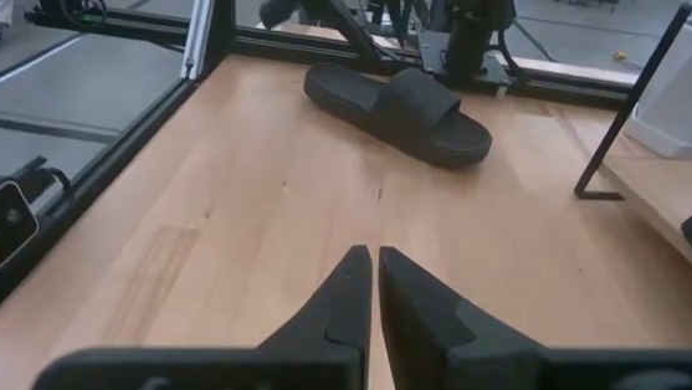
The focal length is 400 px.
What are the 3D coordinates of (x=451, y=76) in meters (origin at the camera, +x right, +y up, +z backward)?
(0.154, 0.173, -0.592)

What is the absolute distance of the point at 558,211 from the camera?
15.36 inches

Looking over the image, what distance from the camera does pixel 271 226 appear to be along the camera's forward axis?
32.5cm

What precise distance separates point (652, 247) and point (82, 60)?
298.4 cm

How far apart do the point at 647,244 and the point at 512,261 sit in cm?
14.5

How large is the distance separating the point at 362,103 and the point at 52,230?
0.315 metres

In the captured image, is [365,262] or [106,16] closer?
[365,262]

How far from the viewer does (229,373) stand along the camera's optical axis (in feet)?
0.107

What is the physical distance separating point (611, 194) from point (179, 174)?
16.95 inches

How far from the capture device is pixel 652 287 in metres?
0.321

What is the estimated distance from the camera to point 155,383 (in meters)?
0.032

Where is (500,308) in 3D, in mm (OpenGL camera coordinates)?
(110, -81, -286)

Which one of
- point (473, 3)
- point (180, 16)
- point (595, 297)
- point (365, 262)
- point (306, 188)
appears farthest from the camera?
point (180, 16)

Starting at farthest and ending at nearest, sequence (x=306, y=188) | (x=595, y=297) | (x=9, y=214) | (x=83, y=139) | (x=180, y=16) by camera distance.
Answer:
(x=83, y=139), (x=180, y=16), (x=306, y=188), (x=595, y=297), (x=9, y=214)

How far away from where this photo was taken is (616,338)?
0.911 feet

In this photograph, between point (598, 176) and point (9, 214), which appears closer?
point (9, 214)

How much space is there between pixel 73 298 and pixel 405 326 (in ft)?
0.837

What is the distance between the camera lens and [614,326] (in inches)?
11.24

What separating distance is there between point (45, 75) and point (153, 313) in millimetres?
2673

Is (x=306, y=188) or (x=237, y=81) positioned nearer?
(x=306, y=188)

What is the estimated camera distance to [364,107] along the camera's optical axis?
45.4 cm

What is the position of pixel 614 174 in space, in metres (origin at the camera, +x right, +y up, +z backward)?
(0.251, 0.019, -0.377)

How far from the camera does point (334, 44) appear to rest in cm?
61.5
